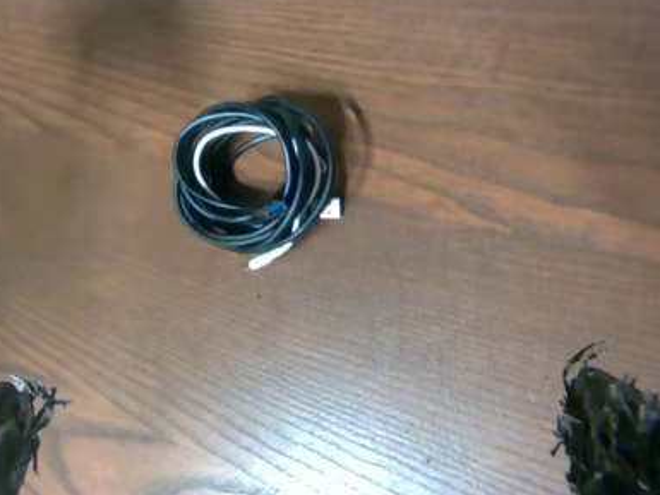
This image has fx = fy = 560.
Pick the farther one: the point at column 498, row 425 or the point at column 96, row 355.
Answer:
The point at column 96, row 355 is more distant.
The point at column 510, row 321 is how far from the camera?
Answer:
About 11.8 inches.
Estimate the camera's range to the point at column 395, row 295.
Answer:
I'd estimate 12.7 inches.
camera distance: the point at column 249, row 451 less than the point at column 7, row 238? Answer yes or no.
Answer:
Yes.
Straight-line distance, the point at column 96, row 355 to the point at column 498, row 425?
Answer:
Just about 10.6 inches.
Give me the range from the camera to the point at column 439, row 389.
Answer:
It's 12.1 inches away.
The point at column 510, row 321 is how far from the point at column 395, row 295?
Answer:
I get 2.4 inches.
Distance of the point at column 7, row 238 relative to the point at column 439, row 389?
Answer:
Looks like 14.2 inches.
